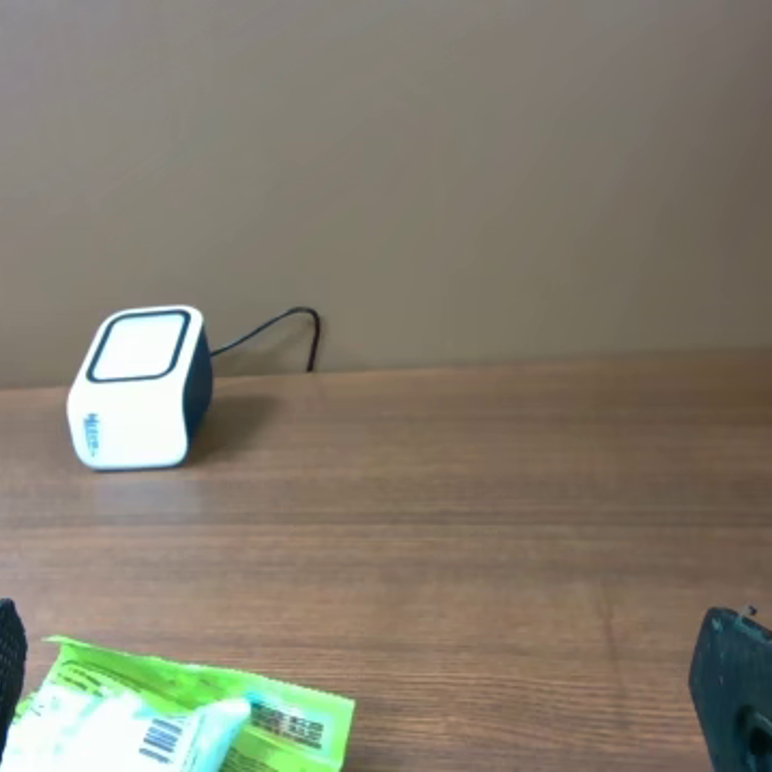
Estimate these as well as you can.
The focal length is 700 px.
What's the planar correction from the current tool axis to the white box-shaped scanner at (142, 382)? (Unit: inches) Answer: left 6.3 inches / down 5.4 inches
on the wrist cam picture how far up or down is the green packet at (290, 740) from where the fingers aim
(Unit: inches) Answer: down 6.4 inches
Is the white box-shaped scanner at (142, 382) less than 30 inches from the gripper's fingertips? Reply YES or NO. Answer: YES
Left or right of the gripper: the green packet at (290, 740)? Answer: left
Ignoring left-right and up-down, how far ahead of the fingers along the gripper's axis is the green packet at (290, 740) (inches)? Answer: 4.4 inches
